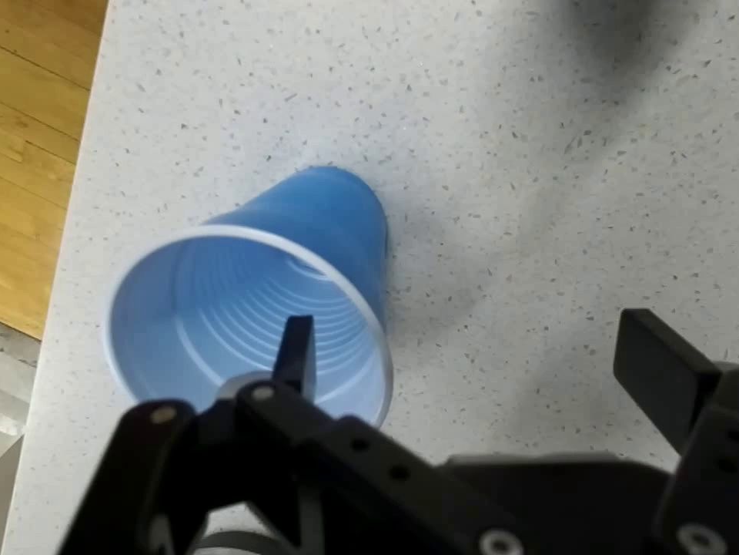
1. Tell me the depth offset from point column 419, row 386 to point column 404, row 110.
Around -6.4 centimetres
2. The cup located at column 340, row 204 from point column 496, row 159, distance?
Around 8.2 centimetres
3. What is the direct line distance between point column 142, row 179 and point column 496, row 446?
Around 24.0 centimetres
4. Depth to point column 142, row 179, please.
Around 28.1 centimetres
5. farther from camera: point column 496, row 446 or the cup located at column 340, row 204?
Point column 496, row 446
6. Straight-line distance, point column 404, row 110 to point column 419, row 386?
Around 14.9 centimetres
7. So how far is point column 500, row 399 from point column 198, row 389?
Around 16.8 centimetres
